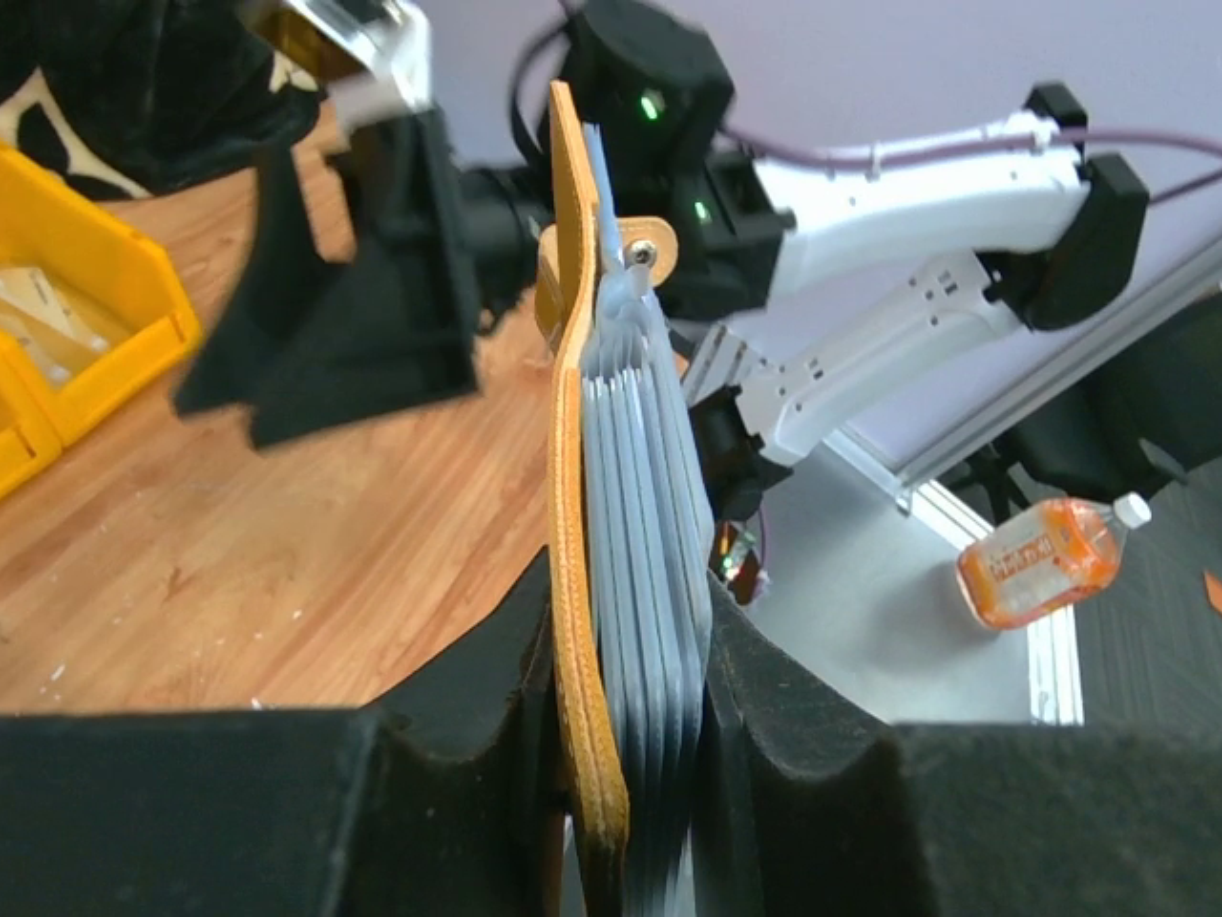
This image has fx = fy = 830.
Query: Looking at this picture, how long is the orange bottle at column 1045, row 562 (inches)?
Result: Around 8.0in long.
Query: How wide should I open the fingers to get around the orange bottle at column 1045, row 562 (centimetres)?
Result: My estimate is 10.1cm.
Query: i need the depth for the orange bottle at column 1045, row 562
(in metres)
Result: 0.844m, roughly.
